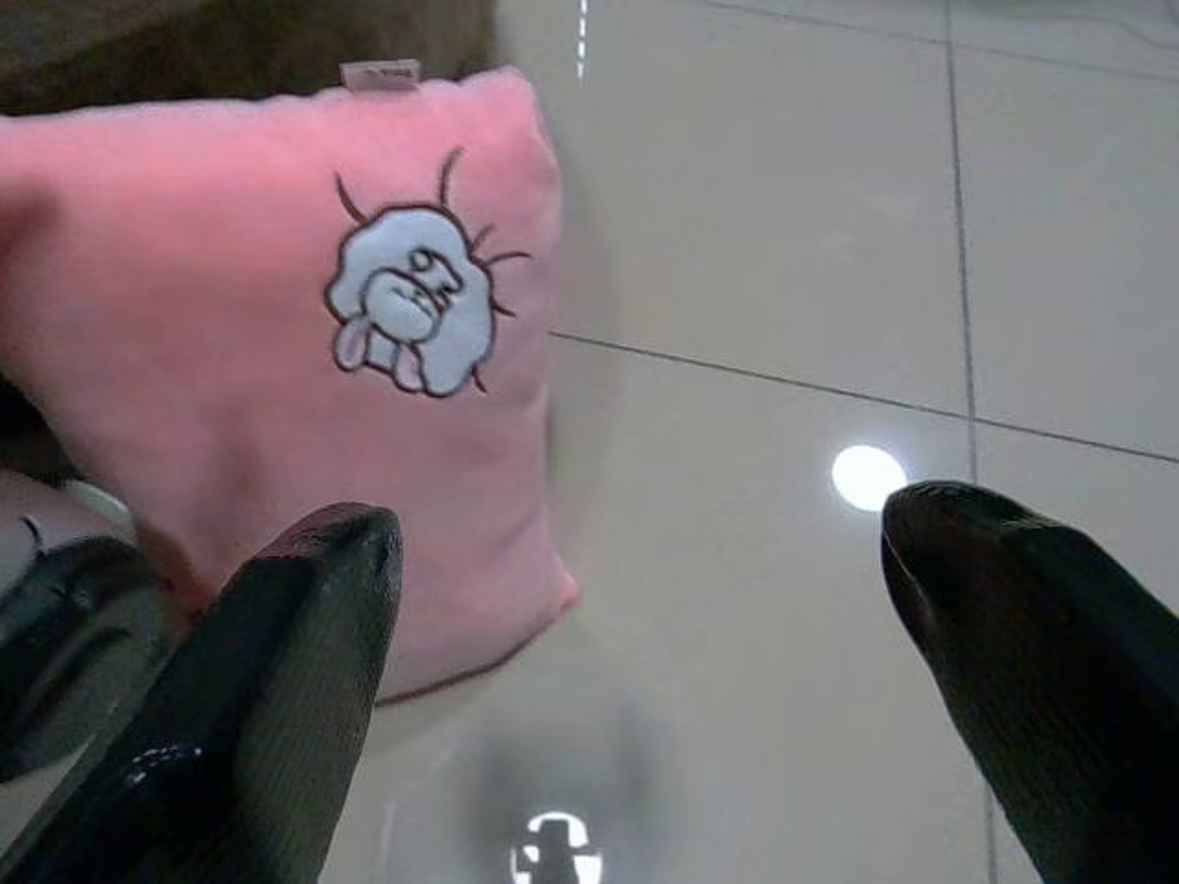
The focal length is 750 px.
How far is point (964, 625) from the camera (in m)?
0.08
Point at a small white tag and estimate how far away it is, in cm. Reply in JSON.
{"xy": [398, 74], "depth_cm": 27.9}
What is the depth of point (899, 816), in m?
0.48
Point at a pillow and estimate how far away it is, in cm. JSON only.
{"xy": [277, 308], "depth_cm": 27.0}
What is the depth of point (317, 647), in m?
0.07
